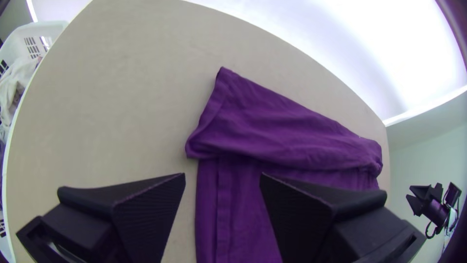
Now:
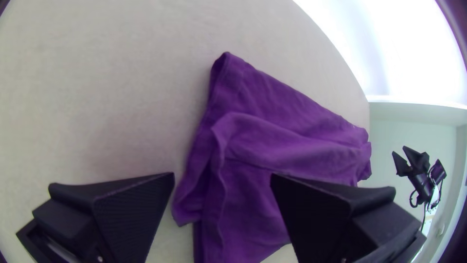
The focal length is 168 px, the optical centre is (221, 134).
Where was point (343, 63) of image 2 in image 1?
[339, 83]
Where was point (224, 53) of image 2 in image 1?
[220, 68]
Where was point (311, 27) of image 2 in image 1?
[298, 56]
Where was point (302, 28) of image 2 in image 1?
[288, 57]
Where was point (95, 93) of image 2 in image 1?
[154, 82]
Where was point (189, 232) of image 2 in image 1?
[194, 172]
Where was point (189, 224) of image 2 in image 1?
[195, 164]
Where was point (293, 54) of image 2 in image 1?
[278, 74]
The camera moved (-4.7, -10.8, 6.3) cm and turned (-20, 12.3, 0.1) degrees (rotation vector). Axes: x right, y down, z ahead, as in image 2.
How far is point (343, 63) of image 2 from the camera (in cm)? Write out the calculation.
Same point in image 1: (339, 83)
Lens distortion: too large to triangulate
Depth by eye ≈ 32.9 cm
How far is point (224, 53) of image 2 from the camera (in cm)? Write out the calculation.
Same point in image 1: (220, 68)
Lens distortion: too large to triangulate
Depth by eye ≈ 11.5 cm
